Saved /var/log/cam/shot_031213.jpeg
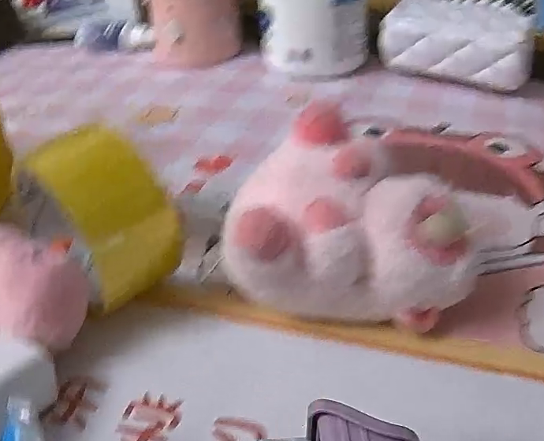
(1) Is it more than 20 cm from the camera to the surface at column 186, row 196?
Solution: yes
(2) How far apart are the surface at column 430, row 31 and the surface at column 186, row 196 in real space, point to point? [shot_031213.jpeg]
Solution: about 24.5 cm
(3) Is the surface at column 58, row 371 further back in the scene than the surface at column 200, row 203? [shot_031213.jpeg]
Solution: no
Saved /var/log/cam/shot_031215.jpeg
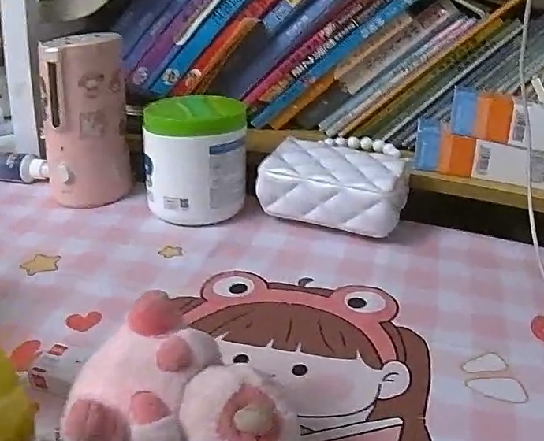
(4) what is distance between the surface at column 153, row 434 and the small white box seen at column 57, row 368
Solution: about 11.9 cm
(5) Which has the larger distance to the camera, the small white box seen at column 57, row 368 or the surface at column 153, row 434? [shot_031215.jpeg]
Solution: the small white box seen at column 57, row 368
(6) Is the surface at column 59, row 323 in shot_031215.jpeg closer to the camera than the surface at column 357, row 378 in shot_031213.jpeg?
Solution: no
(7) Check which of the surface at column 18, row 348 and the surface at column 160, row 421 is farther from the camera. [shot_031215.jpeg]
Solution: the surface at column 18, row 348
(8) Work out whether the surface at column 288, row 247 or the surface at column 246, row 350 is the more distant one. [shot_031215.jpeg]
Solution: the surface at column 288, row 247
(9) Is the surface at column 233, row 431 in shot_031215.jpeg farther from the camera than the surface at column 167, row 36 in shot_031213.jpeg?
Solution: no
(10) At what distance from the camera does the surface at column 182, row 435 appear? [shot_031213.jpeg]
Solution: about 21.3 cm
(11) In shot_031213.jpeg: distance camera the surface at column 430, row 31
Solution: about 45.0 cm
